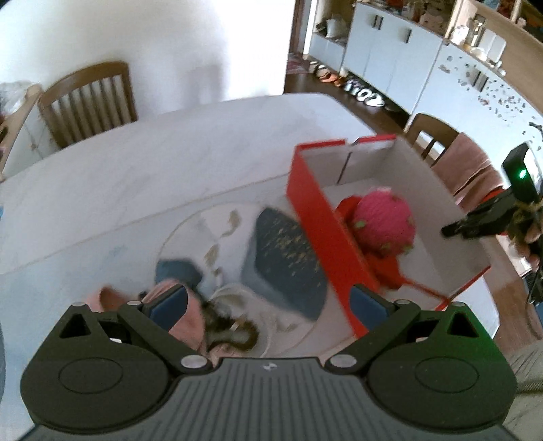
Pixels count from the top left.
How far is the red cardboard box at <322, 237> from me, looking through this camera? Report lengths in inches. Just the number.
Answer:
12.9
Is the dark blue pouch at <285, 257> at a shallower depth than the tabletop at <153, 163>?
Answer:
yes
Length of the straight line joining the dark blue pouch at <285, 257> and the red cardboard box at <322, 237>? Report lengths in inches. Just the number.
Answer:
2.7
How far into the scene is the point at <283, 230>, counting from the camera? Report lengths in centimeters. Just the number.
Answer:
39.2
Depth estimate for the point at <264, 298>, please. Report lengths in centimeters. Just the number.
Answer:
33.0
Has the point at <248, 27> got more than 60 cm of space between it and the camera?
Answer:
yes
